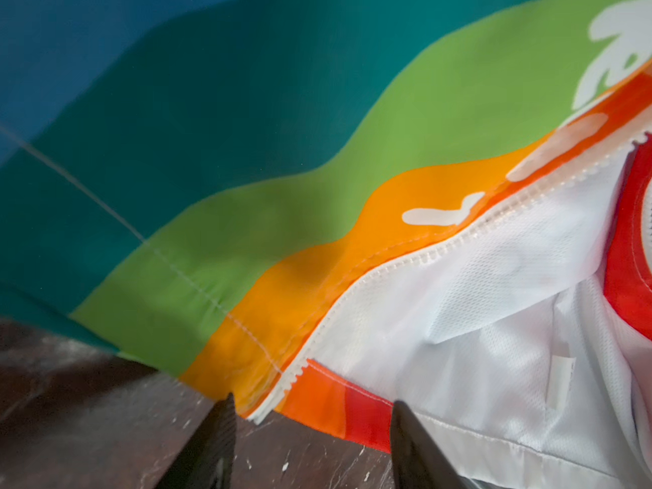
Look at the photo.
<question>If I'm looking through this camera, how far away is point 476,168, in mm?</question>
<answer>105 mm</answer>
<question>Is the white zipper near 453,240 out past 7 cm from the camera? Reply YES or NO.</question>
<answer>YES</answer>
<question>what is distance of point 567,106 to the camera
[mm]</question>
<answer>91 mm</answer>
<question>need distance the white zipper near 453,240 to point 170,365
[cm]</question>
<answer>11 cm</answer>
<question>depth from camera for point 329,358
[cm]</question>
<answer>15 cm</answer>
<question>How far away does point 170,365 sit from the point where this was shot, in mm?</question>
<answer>93 mm</answer>
